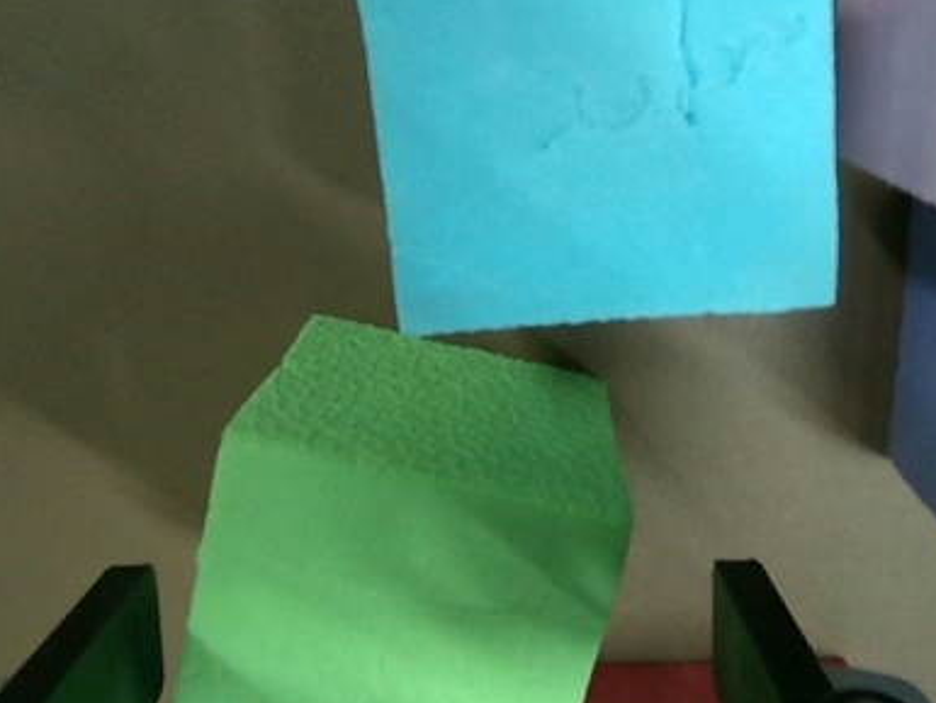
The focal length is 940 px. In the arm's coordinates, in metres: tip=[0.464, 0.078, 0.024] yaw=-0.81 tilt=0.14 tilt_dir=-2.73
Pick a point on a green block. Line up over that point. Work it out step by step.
Green block: at (414, 541)
Spot straight below the gripper: (436, 572)
Offset right in the image ≈ 0.001 m
Offset up in the image ≈ 0.025 m
Image right, in the arm's axes = (cos(yaw), sin(yaw)) = (cos(-0.81), sin(-0.81)) = (0.689, -0.724)
Image up, in the arm's axes = (-sin(yaw), cos(yaw)) = (0.724, 0.689)
Move = offset right × image right + offset up × image up = 0.001 × (0.689, -0.724) + 0.025 × (0.724, 0.689) = (0.019, 0.017) m
Goal = tip + move = (0.464, 0.078) + (0.019, 0.017) = (0.483, 0.095) m
Distance to move = √(0.019² + 0.017²) = 0.025 m
Lined up before moving (within 0.02 m)? 0.025 ≥ 0.02, so no
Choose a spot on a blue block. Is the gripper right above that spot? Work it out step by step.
Blue block: at (599, 13)
Spot straight below the gripper: (436, 572)
Offset right in the image ≈ 0.025 m
Offset up in the image ≈ 0.095 m
Image right, in the arm's axes = (cos(yaw), sin(yaw)) = (cos(-0.81), sin(-0.81)) = (0.689, -0.724)
Image up, in the arm's axes = (-sin(yaw), cos(yaw)) = (0.724, 0.689)
Move = offset right × image right + offset up × image up = 0.025 × (0.689, -0.724) + 0.095 × (0.724, 0.689) = (0.086, 0.047) m
Goal = tip + move = (0.464, 0.078) + (0.086, 0.047) = (0.550, 0.125) m
Distance to move = √(0.086² + 0.047²) = 0.098 m
Lined up (within 0.02 m)? 0.098 ≥ 0.02, so no
